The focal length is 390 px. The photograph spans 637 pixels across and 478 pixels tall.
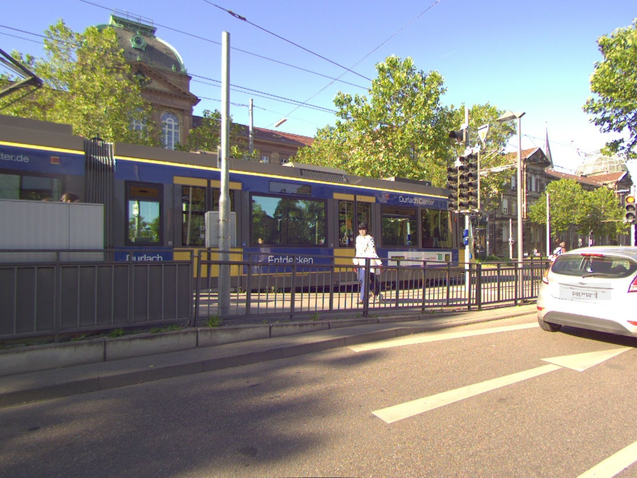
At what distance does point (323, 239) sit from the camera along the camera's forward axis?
34.5 feet

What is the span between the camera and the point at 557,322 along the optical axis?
6477 mm

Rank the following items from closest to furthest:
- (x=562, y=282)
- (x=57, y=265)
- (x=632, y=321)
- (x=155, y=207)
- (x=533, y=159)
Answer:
(x=57, y=265), (x=632, y=321), (x=562, y=282), (x=155, y=207), (x=533, y=159)

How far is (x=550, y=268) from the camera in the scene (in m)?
6.21

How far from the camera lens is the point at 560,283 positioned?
585 centimetres

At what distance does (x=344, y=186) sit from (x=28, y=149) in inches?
280

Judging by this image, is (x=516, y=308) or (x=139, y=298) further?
(x=516, y=308)

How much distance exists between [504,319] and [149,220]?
7.26 metres

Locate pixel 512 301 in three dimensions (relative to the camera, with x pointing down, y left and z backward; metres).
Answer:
(1.39, -4.50, -9.02)

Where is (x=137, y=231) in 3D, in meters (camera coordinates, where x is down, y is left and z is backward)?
(-0.15, 3.66, -7.97)

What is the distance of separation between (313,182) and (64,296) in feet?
23.0

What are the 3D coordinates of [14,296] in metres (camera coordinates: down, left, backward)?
(0.56, 3.05, -3.97)

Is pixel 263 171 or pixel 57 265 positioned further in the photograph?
pixel 263 171

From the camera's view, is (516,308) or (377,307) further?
(516,308)

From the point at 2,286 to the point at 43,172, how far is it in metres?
4.04

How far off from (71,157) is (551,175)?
8762cm

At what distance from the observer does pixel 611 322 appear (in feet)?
17.8

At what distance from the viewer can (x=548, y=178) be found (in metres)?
66.2

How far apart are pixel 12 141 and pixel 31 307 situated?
4.46m

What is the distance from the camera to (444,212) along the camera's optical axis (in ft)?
44.4

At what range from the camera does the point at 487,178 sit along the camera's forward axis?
43.1 m

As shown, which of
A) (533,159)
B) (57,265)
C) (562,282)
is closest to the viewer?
(57,265)

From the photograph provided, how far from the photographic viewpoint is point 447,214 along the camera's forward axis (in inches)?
536
